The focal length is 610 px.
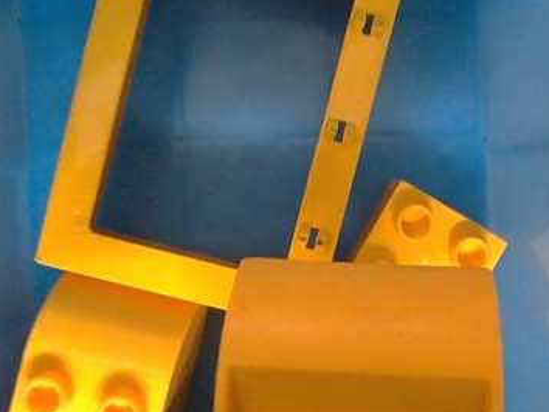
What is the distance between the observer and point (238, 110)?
16.4cm

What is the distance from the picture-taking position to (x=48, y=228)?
13.8cm

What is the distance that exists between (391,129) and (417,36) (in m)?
0.026

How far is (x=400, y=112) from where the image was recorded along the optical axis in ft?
0.527

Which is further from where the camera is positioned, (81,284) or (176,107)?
(176,107)

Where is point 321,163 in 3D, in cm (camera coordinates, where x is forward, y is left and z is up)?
(13.5, -1.1, 0.9)

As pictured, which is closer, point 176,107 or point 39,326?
point 39,326

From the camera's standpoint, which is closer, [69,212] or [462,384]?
[462,384]

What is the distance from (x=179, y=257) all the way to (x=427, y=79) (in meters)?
0.079

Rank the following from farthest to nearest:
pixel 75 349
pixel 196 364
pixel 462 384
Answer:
pixel 196 364 → pixel 75 349 → pixel 462 384

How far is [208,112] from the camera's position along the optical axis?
0.165 m

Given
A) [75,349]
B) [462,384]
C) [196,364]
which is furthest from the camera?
[196,364]

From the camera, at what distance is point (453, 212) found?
0.145m

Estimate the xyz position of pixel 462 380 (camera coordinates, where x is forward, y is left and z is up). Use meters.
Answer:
(0.066, -0.021, -0.020)

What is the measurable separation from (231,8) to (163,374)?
9.4 cm

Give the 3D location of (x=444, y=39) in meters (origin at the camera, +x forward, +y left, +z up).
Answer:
(0.158, -0.045, 0.044)

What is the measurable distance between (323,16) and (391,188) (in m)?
0.050

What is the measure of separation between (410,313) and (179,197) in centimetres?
10.5

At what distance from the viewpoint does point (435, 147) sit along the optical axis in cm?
16.1

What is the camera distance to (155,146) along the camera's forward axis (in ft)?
0.544

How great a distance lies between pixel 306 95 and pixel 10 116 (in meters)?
0.076

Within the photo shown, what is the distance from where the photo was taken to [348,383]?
0.069 meters

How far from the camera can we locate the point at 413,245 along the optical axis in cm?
14.5
